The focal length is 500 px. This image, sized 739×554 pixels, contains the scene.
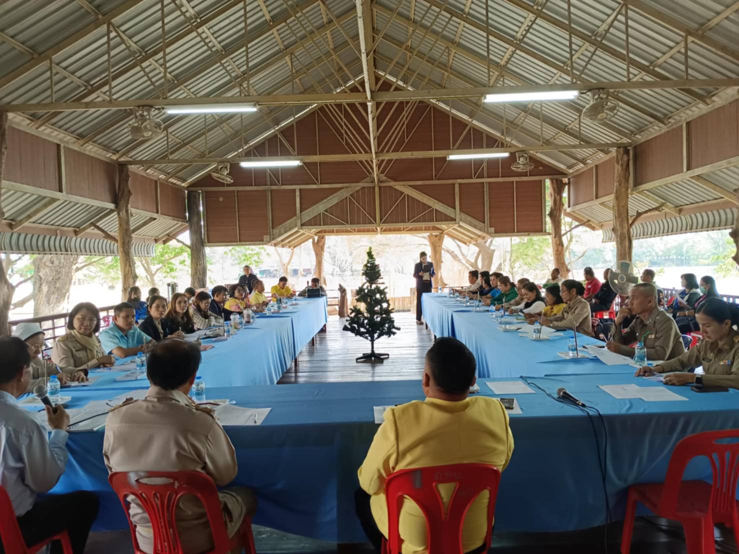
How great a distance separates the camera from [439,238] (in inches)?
651

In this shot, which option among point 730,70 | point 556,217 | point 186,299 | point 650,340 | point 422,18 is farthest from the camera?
point 556,217

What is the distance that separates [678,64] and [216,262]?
3133 centimetres

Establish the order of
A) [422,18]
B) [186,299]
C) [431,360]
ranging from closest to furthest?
[431,360], [186,299], [422,18]

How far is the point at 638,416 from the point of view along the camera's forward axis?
224cm

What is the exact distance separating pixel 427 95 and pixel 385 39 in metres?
4.95

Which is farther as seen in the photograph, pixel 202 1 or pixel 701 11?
pixel 202 1

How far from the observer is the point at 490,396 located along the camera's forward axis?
2.62m

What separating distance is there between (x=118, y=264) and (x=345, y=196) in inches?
646

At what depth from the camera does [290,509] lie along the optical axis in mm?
2262

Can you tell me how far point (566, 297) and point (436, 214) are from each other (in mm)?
8757

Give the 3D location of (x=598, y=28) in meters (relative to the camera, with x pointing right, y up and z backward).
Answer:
(3.27, 3.55, -7.15)

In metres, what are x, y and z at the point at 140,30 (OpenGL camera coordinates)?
(-3.15, 3.39, -6.89)

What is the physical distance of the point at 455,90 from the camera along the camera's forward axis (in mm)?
6508

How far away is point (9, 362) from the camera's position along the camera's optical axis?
6.61 feet

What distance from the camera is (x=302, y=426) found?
223cm

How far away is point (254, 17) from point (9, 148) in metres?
4.24

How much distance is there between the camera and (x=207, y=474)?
1.77 meters

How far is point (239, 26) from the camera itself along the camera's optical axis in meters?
8.34

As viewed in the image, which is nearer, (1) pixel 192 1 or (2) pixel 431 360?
(2) pixel 431 360

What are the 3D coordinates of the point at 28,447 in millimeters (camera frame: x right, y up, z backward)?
(-1284, -644, -1888)

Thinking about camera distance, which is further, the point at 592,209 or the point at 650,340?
the point at 592,209

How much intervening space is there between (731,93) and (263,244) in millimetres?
10698
